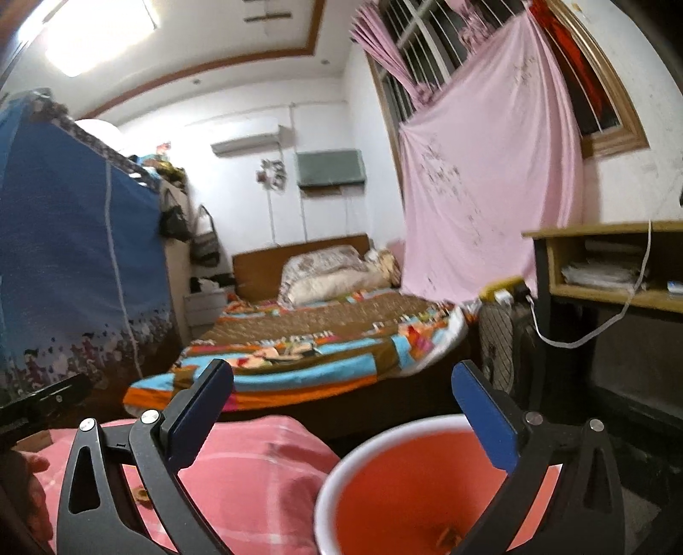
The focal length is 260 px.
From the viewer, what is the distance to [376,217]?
8.510ft

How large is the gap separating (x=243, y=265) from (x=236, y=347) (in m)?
1.634

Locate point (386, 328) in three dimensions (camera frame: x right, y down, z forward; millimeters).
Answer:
(196, 178, 1057)

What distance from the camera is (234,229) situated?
2.571 meters

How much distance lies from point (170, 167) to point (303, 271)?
1.754m

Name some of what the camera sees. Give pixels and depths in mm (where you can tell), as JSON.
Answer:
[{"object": "small brownish scrap", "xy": [448, 536]}, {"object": "red bin", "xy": [397, 483], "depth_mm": 263}]

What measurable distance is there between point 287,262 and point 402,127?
165.2 centimetres

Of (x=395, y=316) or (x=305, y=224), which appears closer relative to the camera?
(x=395, y=316)

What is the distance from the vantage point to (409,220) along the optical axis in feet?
5.895

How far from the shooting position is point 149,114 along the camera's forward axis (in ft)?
7.281

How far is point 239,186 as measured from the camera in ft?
8.356

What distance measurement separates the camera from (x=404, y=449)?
28.2 cm

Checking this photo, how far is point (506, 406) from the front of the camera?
0.068m

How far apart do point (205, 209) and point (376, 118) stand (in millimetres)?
1966

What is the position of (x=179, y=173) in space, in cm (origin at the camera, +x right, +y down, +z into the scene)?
(-173.2, -121.0, 227.8)

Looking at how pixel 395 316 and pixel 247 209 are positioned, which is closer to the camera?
pixel 395 316

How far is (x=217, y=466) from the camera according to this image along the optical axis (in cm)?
19.9

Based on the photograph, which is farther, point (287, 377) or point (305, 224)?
point (305, 224)
